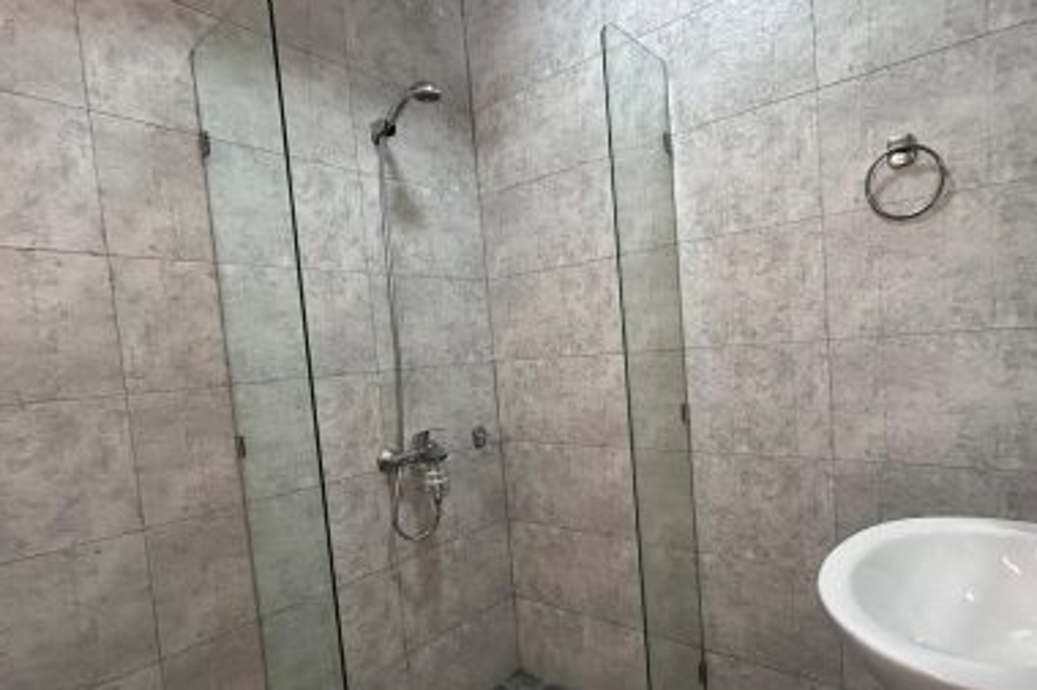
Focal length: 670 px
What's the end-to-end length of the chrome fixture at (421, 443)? 1.02 metres
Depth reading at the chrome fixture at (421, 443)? 1.58 metres
